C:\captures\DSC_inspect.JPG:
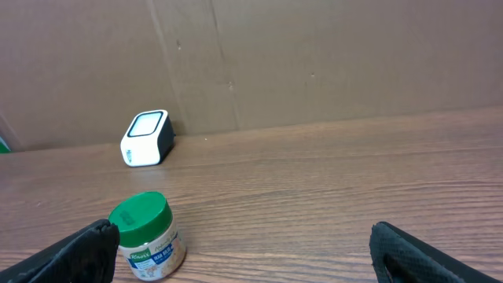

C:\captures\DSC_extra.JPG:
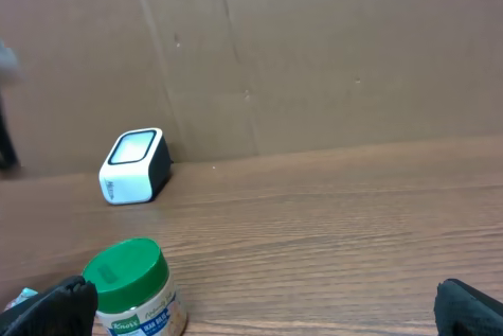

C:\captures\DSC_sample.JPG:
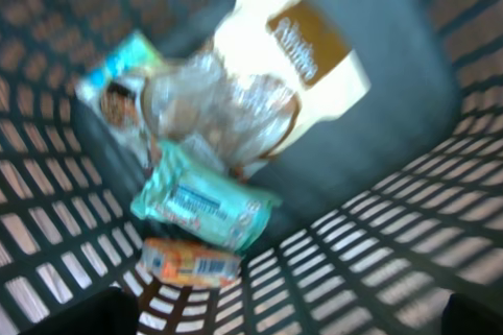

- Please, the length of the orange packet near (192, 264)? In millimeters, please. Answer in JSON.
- {"result_mm": 88}
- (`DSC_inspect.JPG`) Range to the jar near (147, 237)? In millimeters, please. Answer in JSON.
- {"result_mm": 268}
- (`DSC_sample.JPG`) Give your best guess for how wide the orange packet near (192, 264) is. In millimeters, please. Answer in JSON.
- {"result_mm": 39}
